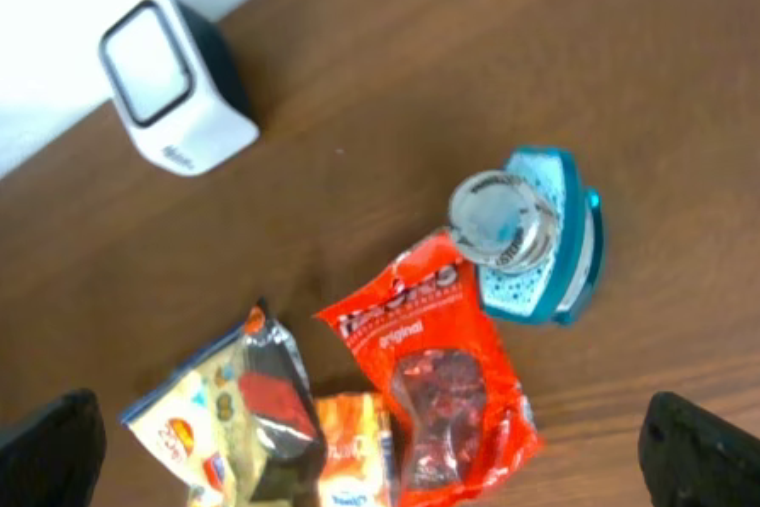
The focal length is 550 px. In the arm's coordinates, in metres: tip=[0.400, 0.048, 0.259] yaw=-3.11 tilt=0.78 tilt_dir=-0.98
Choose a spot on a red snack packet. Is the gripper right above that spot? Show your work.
Red snack packet: pixel (414, 327)
Spot straight below the gripper: (580, 359)
Error right in the picture ≈ -0.088 m
Error up in the picture ≈ 0.019 m
Picture right, in the arm's axes = (cos(yaw), sin(yaw)) = (cos(-3.11), sin(-3.11)) = (-1.000, -0.032)
Picture up, in the arm's axes = (-sin(yaw), cos(yaw)) = (0.032, -1.000)
Move = error right × picture right + error up × picture up = -0.088 × (-1.000, -0.032) + 0.019 × (0.032, -1.000) = (0.089, -0.016) m
Target = tip + move = (0.400, 0.048) + (0.089, -0.016) = (0.489, 0.032) m
Distance to move = √(0.089² + (-0.016)²) = 0.090 m
Lined up (within 0.02 m)? 0.090 ≥ 0.02, so no
